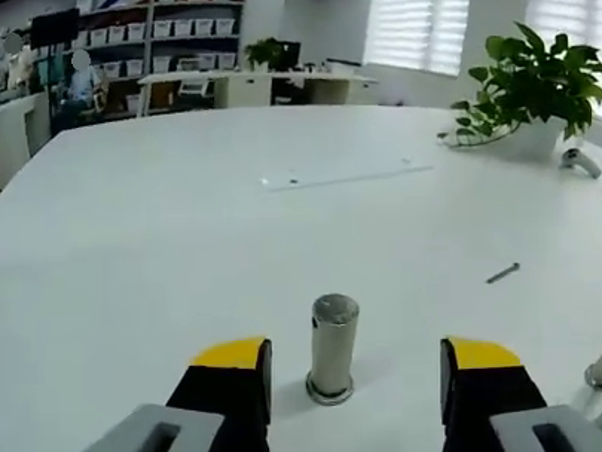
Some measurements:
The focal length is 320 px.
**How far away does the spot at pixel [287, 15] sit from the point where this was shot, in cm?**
451.4 cm.

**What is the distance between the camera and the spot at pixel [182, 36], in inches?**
154.0 in.

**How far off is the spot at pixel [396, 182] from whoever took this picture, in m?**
0.426 m.

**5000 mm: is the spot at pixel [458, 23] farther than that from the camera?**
Nope.

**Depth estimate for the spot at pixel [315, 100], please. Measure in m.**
3.630 m.

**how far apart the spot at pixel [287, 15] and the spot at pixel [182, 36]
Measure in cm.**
184.6 cm.

